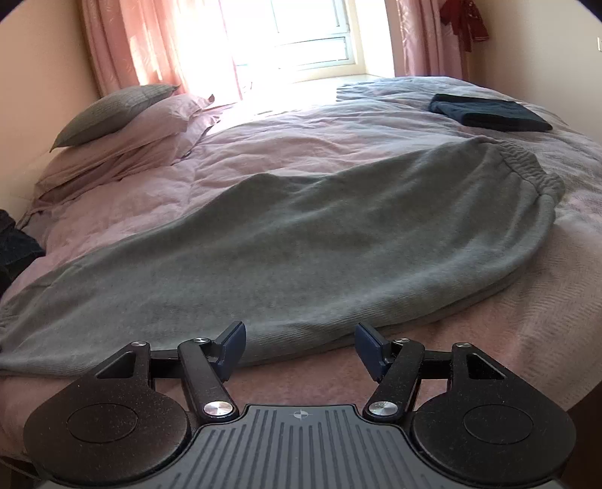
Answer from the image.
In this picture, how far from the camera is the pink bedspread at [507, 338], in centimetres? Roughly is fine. 16 cm.
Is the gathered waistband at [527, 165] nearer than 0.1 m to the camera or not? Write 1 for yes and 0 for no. 0
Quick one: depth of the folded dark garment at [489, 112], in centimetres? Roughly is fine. 52 cm.
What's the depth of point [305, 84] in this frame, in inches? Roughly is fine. 82 in.
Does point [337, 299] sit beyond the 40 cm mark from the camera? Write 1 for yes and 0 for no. 0
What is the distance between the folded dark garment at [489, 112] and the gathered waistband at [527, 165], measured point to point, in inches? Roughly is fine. 18 in.
